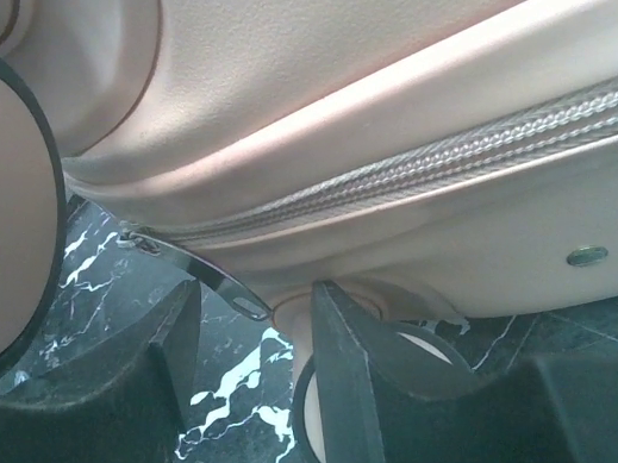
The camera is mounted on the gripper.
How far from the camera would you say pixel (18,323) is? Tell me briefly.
The depth is 0.073 m.

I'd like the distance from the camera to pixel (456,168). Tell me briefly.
The depth is 0.105 m.

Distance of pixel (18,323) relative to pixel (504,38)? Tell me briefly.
About 0.086 m apart.

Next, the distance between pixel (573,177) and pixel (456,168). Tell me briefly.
It's about 0.027 m.

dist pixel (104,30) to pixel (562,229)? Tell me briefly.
roughly 0.113 m

